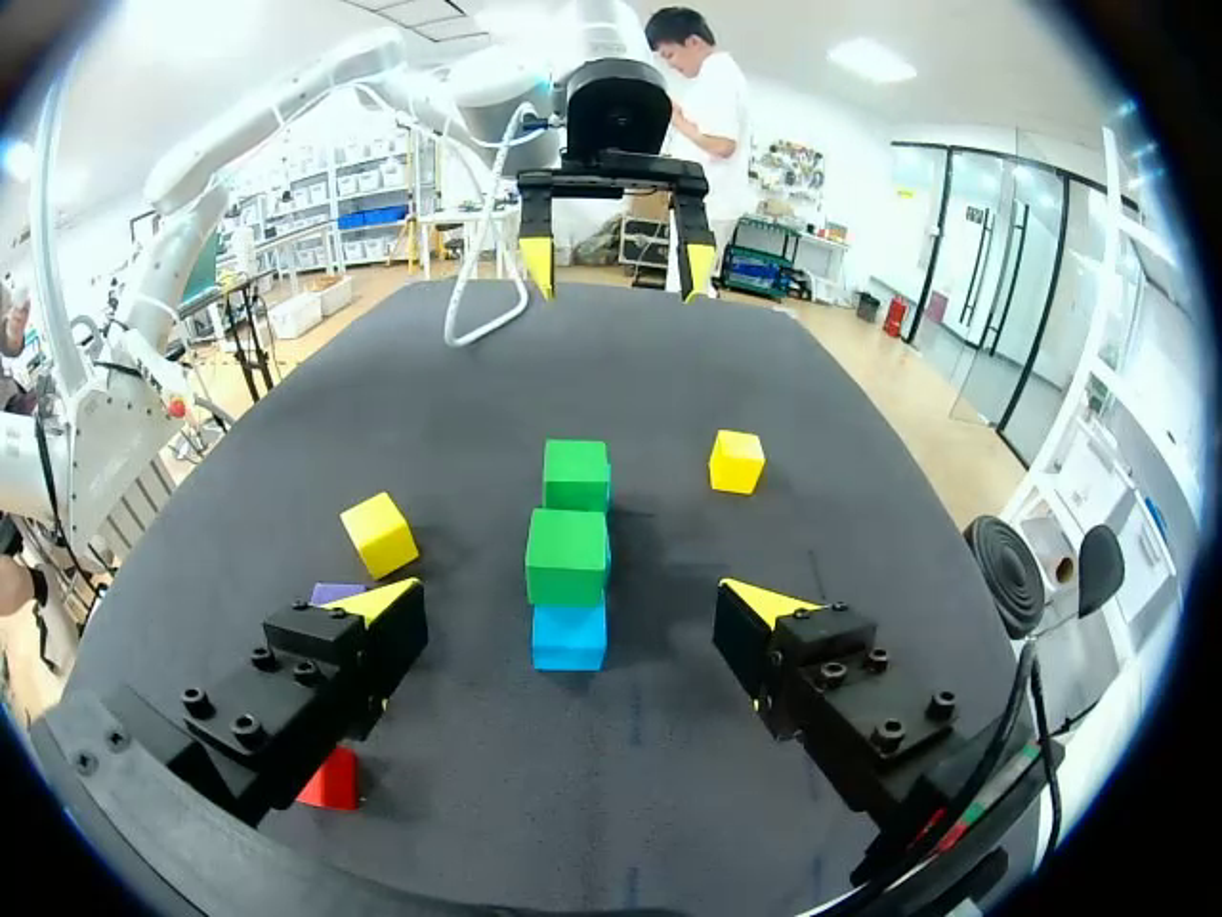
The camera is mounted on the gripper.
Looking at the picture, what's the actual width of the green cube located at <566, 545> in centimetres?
3.0 centimeters
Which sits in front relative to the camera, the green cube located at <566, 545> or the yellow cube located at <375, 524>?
the green cube
